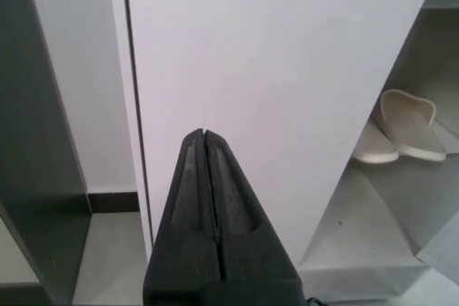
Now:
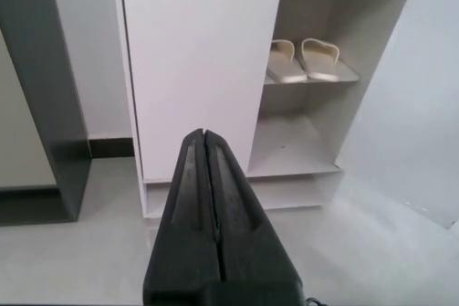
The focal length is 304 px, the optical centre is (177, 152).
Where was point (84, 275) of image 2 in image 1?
out of view
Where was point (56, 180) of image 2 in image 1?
[37, 276]
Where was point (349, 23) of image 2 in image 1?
[457, 69]
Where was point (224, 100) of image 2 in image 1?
[281, 192]
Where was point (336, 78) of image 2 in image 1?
[442, 156]
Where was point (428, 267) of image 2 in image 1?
out of view
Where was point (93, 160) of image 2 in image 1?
[94, 215]
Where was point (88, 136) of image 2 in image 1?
[87, 190]
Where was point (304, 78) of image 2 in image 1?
[395, 156]
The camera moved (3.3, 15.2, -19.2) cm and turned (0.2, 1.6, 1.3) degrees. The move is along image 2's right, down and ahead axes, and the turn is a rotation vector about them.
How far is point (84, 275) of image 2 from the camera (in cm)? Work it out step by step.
Same point in image 1: out of view, so can't triangulate
Depth by eye ≈ 70.9 cm
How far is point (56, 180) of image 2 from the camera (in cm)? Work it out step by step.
Same point in image 1: (37, 276)
Lens distortion: small
With the camera's turn undone = (37, 276) rotated by (-0.2, -1.6, -1.3) degrees = (29, 282)
Shift in y = 282 - 180 = 102 px
Pixels from centre = 282 - 152 = 130 px
Depth = (focal length · move down - pixels from centre · move ahead) / shift = (304 · 15.2 - 130 · (-19.2)) / 102 = (4620.8 - (-2496)) / 102 = 7116.8 / 102 = 69.8 cm
